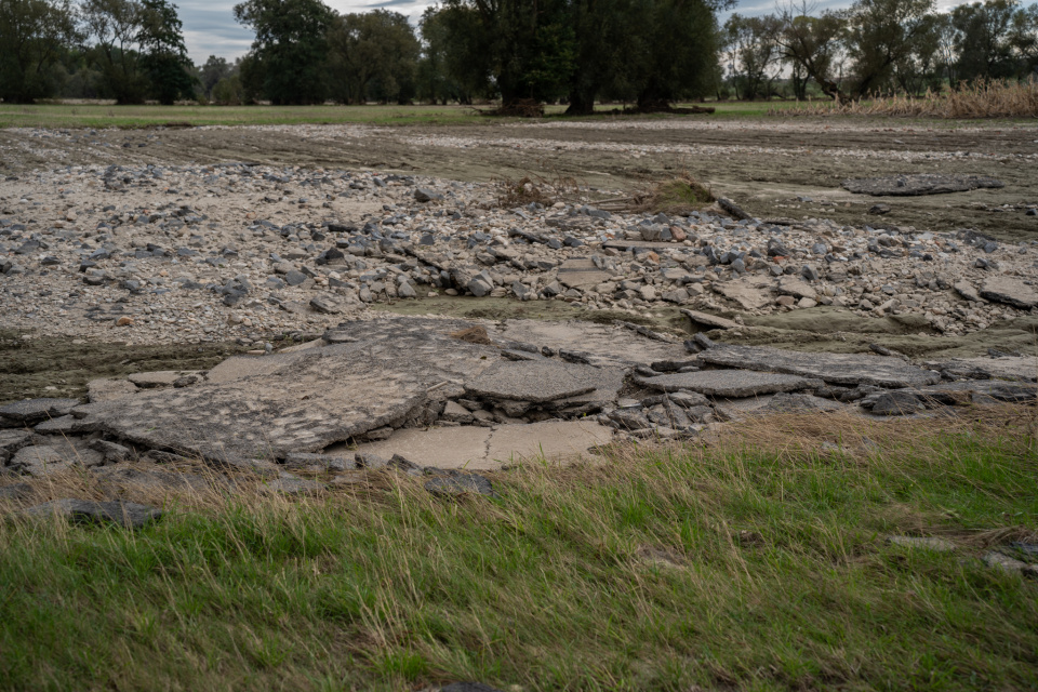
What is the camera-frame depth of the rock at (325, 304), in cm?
725.4
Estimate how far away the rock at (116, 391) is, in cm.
521.5
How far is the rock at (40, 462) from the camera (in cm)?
409.8
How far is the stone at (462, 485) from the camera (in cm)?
339.1
